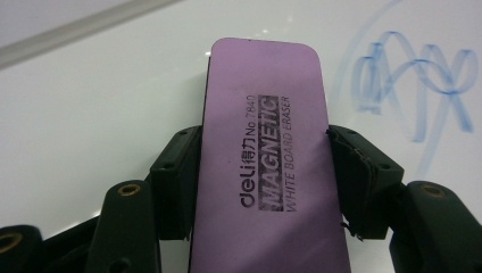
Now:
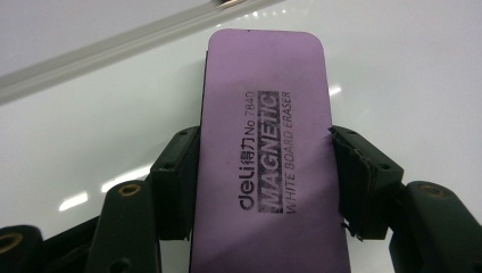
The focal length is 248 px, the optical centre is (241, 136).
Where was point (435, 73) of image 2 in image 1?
out of view
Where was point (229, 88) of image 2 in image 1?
moved
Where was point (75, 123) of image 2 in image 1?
[146, 46]
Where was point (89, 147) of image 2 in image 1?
[161, 61]
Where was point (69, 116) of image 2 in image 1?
[141, 42]
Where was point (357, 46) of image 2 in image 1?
out of view
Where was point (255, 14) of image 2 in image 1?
out of view
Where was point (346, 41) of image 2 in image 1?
out of view
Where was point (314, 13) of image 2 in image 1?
out of view
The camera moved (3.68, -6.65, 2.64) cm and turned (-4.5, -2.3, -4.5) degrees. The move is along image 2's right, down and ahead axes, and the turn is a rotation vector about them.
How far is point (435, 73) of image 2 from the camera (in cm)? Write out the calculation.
Match in image 1: out of view, so can't triangulate
Depth ≈ 13.6 cm
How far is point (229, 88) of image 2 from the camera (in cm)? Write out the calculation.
Match in image 1: it moved, so can't triangulate
Depth ≈ 9.2 cm
